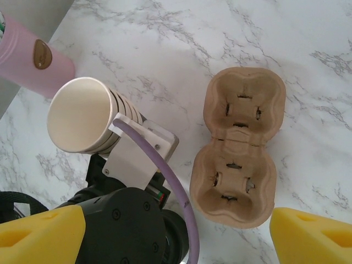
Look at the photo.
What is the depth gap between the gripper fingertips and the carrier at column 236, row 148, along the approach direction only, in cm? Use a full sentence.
To be level with the carrier at column 236, row 148, the gripper must still advance 18.4 centimeters.

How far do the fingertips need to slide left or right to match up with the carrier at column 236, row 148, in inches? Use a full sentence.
For the fingers to line up with the carrier at column 236, row 148, the hand should shift 3.1 inches to the right.

